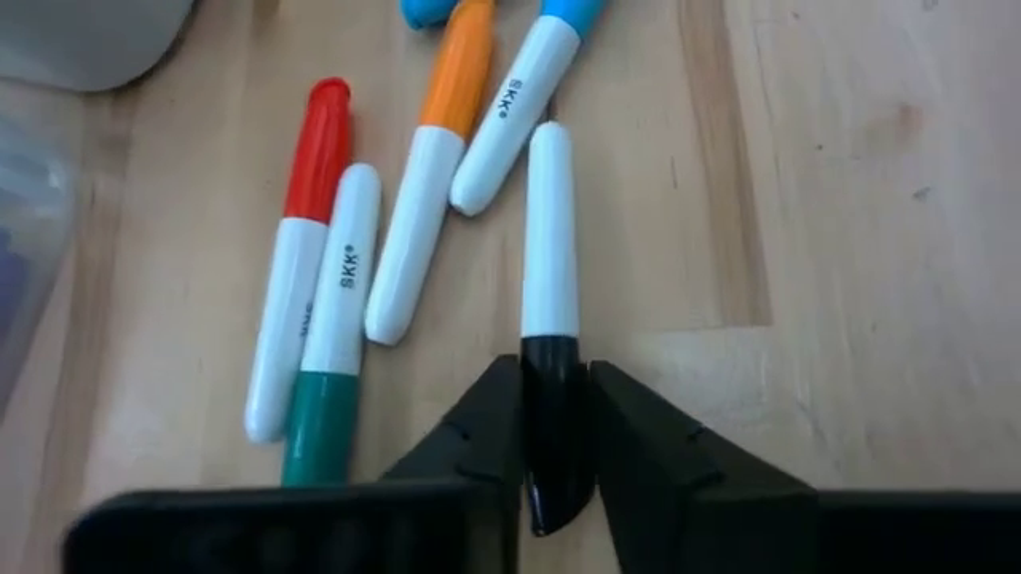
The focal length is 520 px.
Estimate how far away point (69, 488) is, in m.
0.121
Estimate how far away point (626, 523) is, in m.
0.080
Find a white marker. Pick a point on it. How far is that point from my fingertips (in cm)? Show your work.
Where the fingertips would meet: at (563, 381), depth ≈ 11.0 cm
White marker: at (547, 208), depth ≈ 10.7 cm
Ahead = object depth - fingertip depth = 10.7 - 11.0 = -0.3 cm
Right of the fingertips ≈ -0.3 cm
Down from the fingertips ≈ -3.6 cm
Straight-line distance = √(ahead² + right² + down²) = √((-0.3)² + (-0.3)² + (-3.6)²) = 3.6 cm
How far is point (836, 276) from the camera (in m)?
0.105
